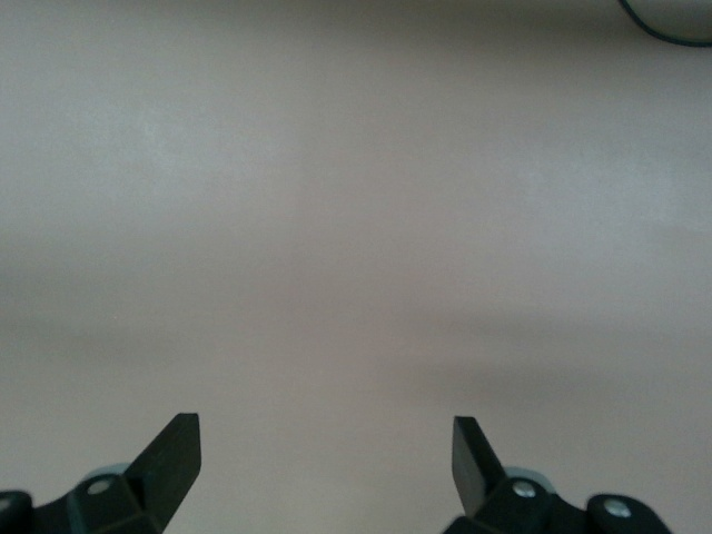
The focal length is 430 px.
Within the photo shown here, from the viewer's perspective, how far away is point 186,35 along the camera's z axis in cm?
52.3

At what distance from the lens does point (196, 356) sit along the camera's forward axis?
57.4 centimetres

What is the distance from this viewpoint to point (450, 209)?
557 mm

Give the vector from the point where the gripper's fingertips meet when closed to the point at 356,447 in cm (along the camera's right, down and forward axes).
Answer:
(0.8, 18.8, 43.1)

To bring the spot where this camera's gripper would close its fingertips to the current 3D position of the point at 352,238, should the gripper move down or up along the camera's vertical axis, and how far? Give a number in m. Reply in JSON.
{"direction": "up", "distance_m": 0.099}

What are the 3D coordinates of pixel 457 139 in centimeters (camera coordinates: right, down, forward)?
(12.6, -16.4, 54.5)

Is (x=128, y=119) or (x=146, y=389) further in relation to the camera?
(x=146, y=389)

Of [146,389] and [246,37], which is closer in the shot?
[246,37]

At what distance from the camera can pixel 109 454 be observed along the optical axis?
58.8cm

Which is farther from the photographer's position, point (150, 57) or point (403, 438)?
point (403, 438)

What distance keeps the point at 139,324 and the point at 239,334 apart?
13.3 cm

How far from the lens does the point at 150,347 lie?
57.1cm

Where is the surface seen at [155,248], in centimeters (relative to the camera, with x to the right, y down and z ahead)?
(-26.4, -2.6, 55.5)

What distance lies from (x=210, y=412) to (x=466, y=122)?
510 mm

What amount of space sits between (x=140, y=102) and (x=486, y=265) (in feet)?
1.592

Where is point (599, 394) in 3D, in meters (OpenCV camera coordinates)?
(0.333, 0.174, 0.592)

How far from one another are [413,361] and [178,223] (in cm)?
35.7

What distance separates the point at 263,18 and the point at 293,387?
0.472m

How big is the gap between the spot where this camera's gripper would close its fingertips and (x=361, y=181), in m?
0.422

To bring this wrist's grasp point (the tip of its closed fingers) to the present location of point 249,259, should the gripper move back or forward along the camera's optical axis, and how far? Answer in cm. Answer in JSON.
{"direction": "forward", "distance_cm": 39.5}

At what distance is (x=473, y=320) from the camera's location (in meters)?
0.576

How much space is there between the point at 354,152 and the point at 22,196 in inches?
16.75

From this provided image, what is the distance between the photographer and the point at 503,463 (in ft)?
1.973

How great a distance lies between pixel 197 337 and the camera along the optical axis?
1.872 feet

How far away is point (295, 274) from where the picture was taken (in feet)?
1.846
